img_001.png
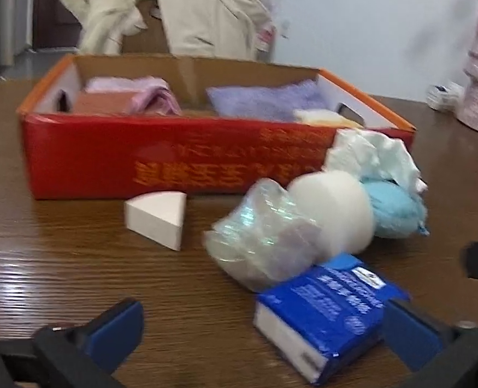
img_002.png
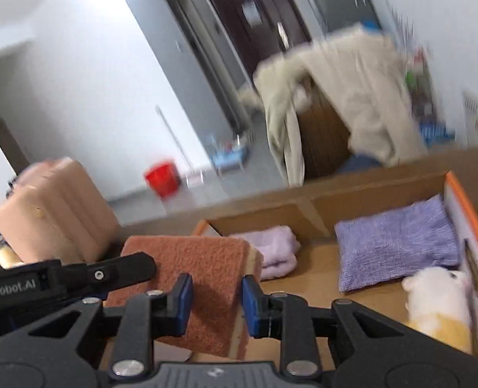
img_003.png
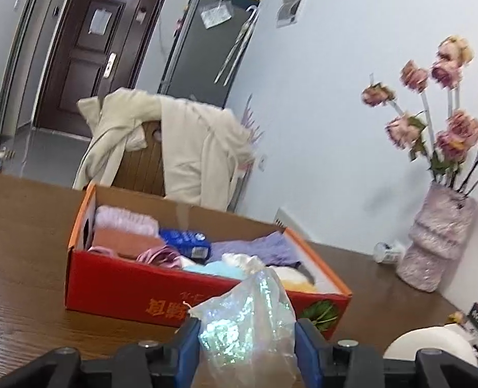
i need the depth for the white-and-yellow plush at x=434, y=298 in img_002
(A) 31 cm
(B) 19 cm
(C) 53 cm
(B) 19 cm
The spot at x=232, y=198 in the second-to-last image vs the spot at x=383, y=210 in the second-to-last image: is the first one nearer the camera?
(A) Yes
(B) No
(B) No
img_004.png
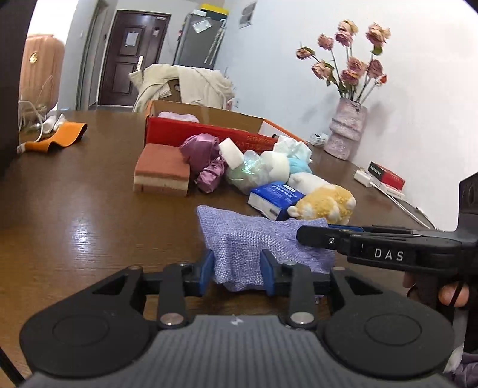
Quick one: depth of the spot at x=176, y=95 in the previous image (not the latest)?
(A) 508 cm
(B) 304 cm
(B) 304 cm
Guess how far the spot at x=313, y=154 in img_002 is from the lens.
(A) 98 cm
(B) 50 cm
(A) 98 cm
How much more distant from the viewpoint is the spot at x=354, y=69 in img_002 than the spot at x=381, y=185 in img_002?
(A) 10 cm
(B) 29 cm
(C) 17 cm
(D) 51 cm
(D) 51 cm
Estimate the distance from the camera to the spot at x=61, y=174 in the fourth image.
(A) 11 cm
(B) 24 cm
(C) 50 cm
(B) 24 cm
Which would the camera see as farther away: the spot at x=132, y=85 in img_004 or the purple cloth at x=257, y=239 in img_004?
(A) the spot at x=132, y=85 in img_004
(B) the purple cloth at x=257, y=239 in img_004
(A) the spot at x=132, y=85 in img_004
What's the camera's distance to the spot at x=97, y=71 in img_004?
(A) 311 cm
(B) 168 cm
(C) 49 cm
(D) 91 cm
(A) 311 cm
